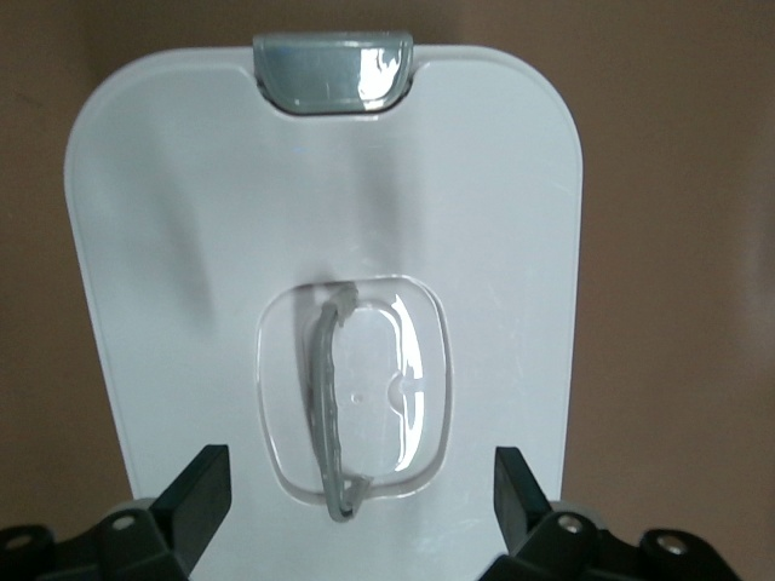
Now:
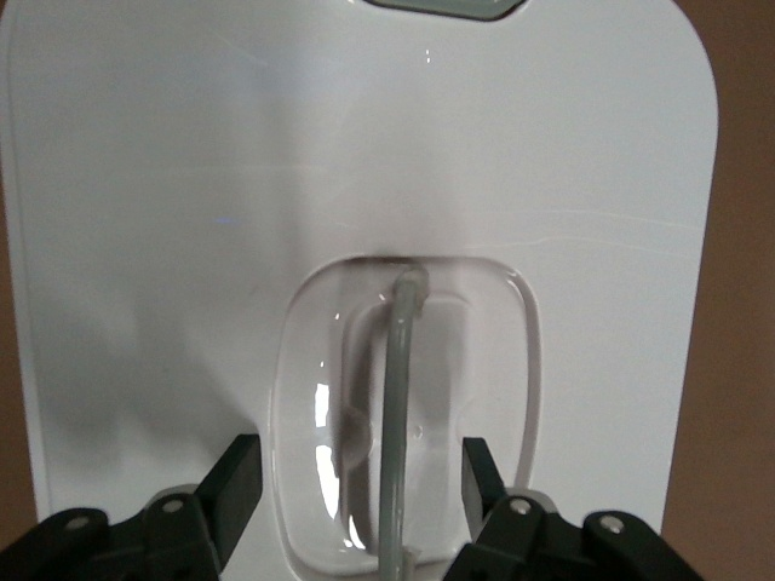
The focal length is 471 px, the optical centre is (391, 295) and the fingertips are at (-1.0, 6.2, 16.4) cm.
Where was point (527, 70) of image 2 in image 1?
[415, 142]
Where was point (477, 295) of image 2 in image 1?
[398, 302]
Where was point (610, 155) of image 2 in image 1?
[490, 193]
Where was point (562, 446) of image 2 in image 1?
[474, 405]
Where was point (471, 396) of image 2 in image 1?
[398, 372]
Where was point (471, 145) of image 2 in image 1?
[379, 201]
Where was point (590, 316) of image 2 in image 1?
[486, 310]
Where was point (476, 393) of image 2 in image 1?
[403, 370]
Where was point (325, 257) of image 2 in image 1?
[280, 287]
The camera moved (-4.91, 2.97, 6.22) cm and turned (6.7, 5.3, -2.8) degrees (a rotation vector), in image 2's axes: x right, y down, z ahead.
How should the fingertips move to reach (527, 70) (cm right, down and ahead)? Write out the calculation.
Same point in image 1: (415, 142)
Lens distortion: small
Without the rotation = (415, 142) rotated by (-6.7, -5.3, 2.8) degrees = (377, 201)
Parallax in x = 377 − 527 = -150 px
Pixels from centre = 377 − 391 = -14 px
Depth = (focal length × move right − pixels from centre × move ahead) / parallax = (471 × (-4.91) − (-14) × 6.22) / (-150) = (-2312.61 − (-87.08)) / (-150) = -2225.53 / (-150) = 14.8 cm
Right of the camera = (x − centre x) × depth / focal length = (527 − 391) × 14.8 / 471 = 4.3 cm
Down from the camera = (y − centre y) × depth / focal length = (70 − 295) × 14.8 / 471 = -7.1 cm
Offset = (right, down, depth) − fingertips = (4.3, -7.1, 14.8) − (-1.0, 6.2, 16.4) = (5.3, -13.3, -1.6) cm
Would the fingertips close on that exact spot? no
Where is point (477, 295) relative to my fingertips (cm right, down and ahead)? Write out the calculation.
Same point in image 1: (398, 302)
Lens distortion: small
Without the rotation = (398, 302) rotated by (-6.7, -5.3, 2.8) degrees = (352, 357)
Parallax in x = 352 − 477 = -125 px
Pixels from centre = 352 − 391 = -39 px
Depth = (focal length × move right − pixels from centre × move ahead) / parallax = (471 × (-4.91) − (-39) × 6.22) / (-125) = (-2312.61 − (-242.58)) / (-125) = -2070.03 / (-125) = 16.6 cm
Right of the camera = (x − centre x) × depth / focal length = (477 − 391) × 16.6 / 471 = 3.0 cm
Down from the camera = (y − centre y) × depth / focal length = (295 − 295) × 16.6 / 471 = 0.0 cm
Offset = (right, down, depth) − fingertips = (3.0, 0.0, 16.6) − (-1.0, 6.2, 16.4) = (4.0, -6.2, 0.2) cm
Would the fingertips close on that exact spot? no
